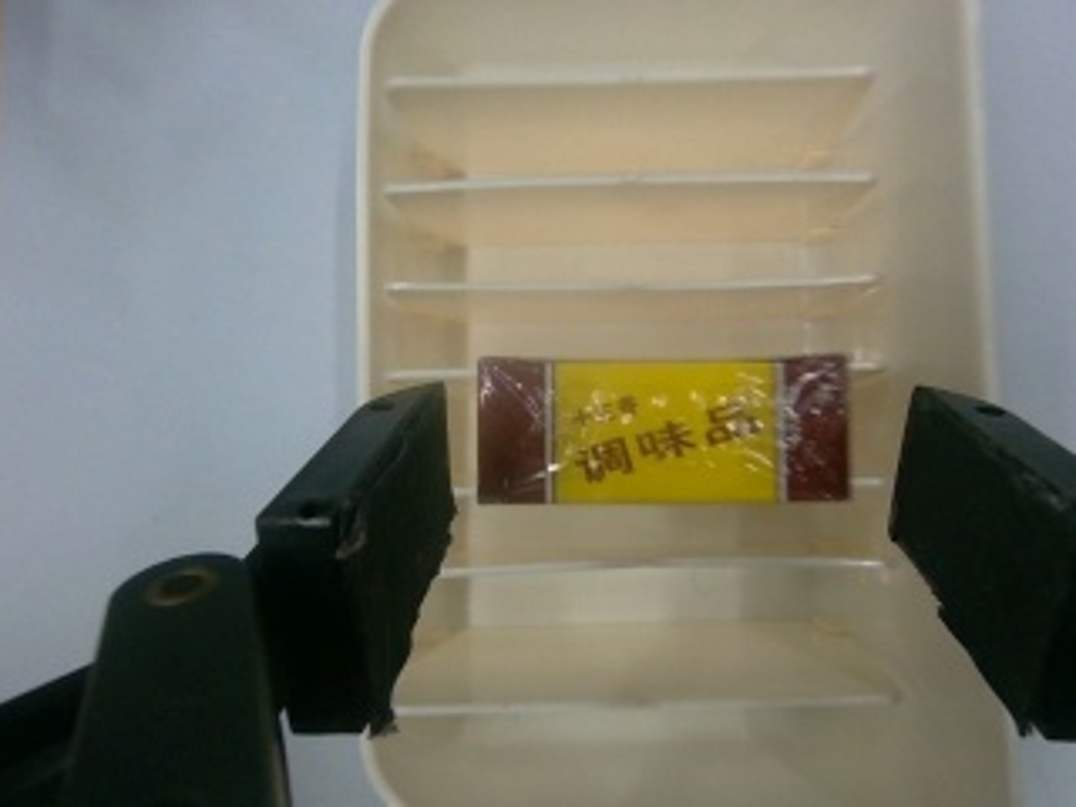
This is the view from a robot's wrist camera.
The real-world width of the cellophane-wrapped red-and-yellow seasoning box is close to 2.2 centimeters.
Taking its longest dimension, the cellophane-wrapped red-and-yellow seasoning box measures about 5.6 centimeters.
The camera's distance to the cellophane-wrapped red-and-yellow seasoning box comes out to 11.3 centimeters.
